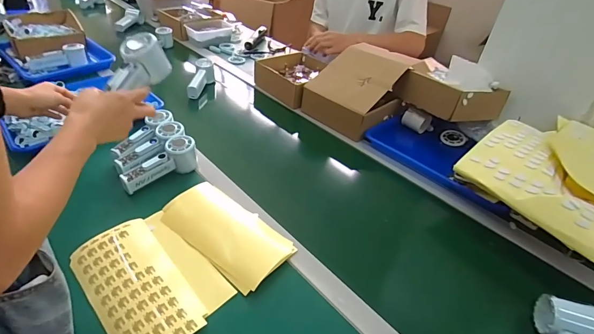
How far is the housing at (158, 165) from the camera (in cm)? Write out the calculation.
Edges: (119, 178), (196, 148)
Real size ≈ 16.2 cm
Size in the image = √((196 - 119)² + (178 - 148)²) = 83 px
Focal length ≈ 340 px
Depth = focal length · real size / size in the image = 340 · 16.2 / 83 = 66.4 cm
